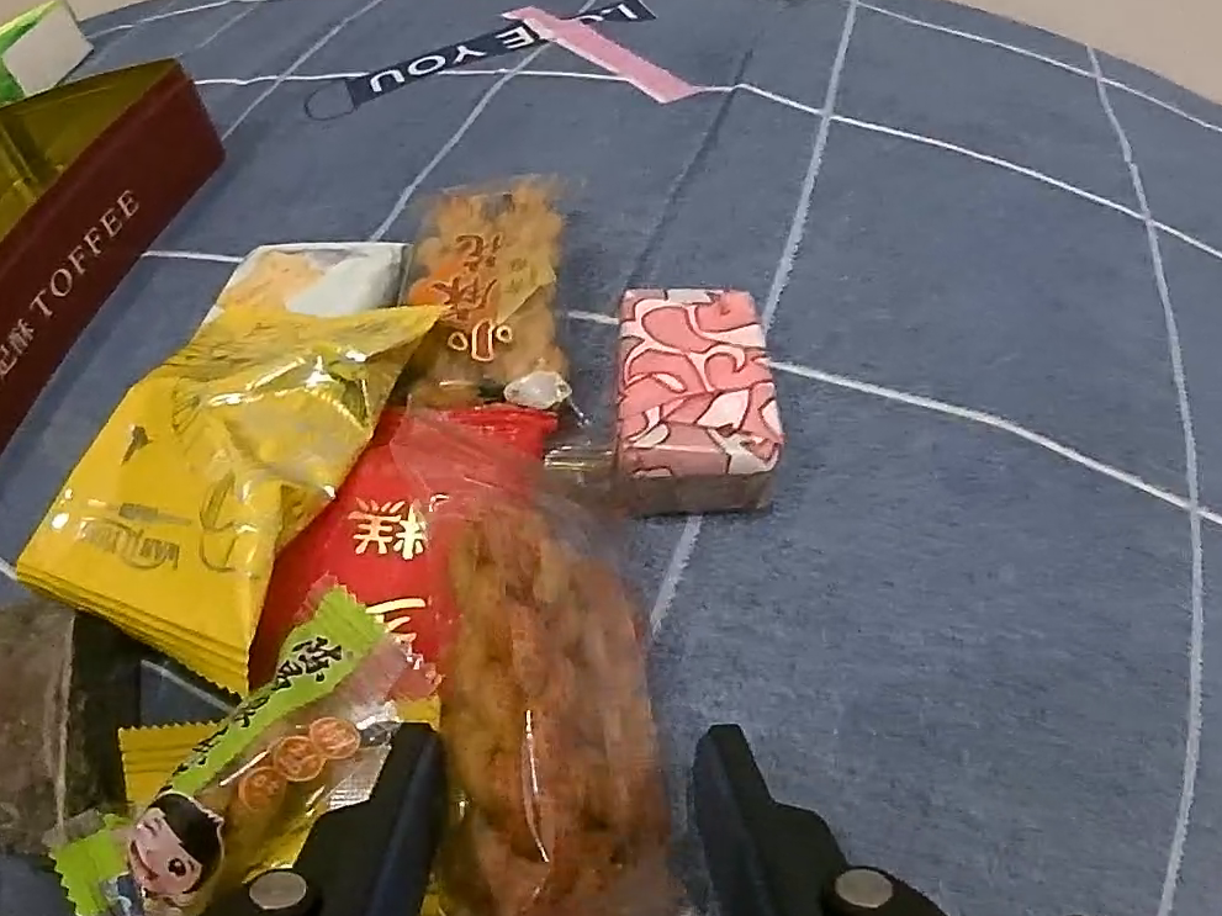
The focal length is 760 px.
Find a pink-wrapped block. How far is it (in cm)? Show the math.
Location: (698, 439)
Edge pixels: (618, 401), (776, 401)
Apparent span = 776 - 618 = 158 px
Real span ≈ 3.2 cm
Depth = focal length × real span / apparent span = 760 × 3.2 / 158 = 15.4 cm
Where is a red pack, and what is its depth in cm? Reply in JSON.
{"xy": [376, 539], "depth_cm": 14.5}
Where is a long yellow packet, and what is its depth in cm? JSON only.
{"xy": [218, 455], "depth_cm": 13.6}
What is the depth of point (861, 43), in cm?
25.3
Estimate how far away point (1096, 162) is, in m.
0.208
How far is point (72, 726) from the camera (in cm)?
12.9
